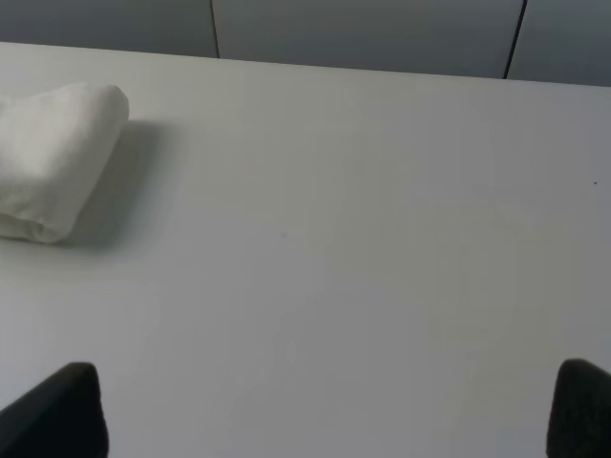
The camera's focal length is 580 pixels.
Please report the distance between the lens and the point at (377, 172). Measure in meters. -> 0.534
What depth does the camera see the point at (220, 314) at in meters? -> 0.432
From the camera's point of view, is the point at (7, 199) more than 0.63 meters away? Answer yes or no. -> no
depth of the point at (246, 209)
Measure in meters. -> 0.502
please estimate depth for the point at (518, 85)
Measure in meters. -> 0.624
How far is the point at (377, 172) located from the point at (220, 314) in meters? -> 0.201
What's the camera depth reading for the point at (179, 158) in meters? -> 0.546
